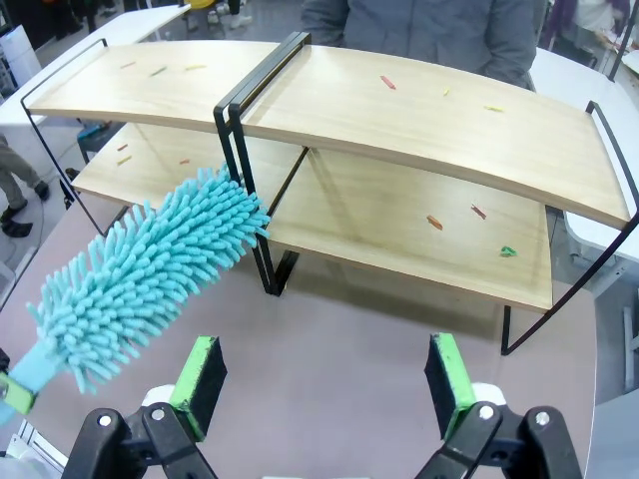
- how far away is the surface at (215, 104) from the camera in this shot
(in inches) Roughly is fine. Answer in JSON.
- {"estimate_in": 14}
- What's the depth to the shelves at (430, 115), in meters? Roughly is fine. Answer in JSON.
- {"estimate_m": 0.33}
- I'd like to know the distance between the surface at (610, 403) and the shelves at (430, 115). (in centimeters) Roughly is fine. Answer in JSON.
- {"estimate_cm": 153}
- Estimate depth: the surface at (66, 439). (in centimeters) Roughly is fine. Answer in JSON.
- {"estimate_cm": 44}
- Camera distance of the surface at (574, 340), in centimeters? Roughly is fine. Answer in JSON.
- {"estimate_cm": 53}
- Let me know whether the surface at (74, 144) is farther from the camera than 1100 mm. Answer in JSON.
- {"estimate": true}
